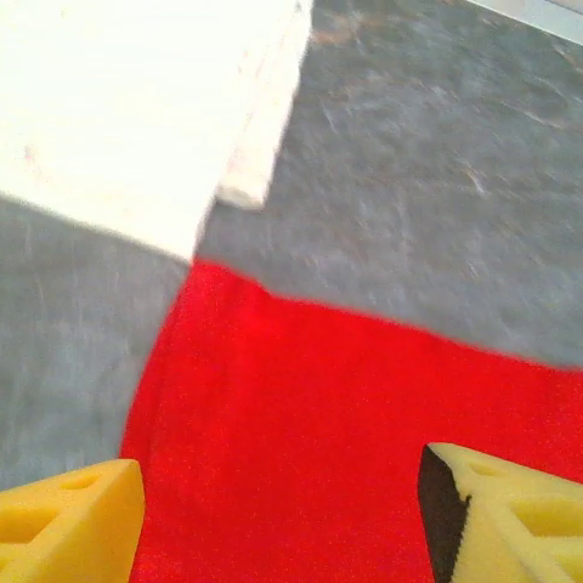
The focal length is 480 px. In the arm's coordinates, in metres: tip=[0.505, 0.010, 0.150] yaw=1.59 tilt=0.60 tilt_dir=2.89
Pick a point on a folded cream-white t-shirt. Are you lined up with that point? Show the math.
Folded cream-white t-shirt: pixel (98, 109)
Spot straight below the gripper: (232, 402)
Error right in the image: about -0.061 m
Error up in the image: about 0.135 m
Image right, in the arm's axes = (cos(yaw), sin(yaw)) = (cos(1.59), sin(1.59)) = (-0.019, 1.000)
Image up, in the arm's axes = (-sin(yaw), cos(yaw)) = (-1.000, -0.019)
Move = error right * image right + error up * image up = -0.061 * (-0.019, 1.000) + 0.135 * (-1.000, -0.019) = (-0.134, -0.064) m
Goal = tip + move = (0.505, 0.010) + (-0.134, -0.064) = (0.371, -0.054) m
Length of the move = sqrt((-0.134)^2 + (-0.064)^2) = 0.148 m
Lined up (within 0.02 m)? 0.148 >= 0.02, so no
